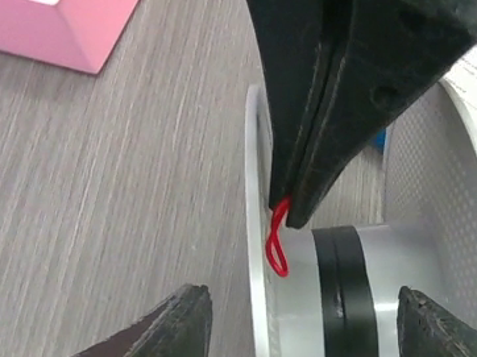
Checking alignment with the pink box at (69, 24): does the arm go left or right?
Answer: From the hand's current position, the pink box at (69, 24) is to the left.
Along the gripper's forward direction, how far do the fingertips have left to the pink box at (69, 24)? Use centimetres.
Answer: Moving straight along its axis, the tool tip reaches the level of the pink box at (69, 24) after 23.6 cm.
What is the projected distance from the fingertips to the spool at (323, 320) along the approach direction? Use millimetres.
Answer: Projected onto the approach axis, the distance from the fingertips to the spool at (323, 320) comes to 12 mm.
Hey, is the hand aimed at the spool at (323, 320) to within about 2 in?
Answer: Yes
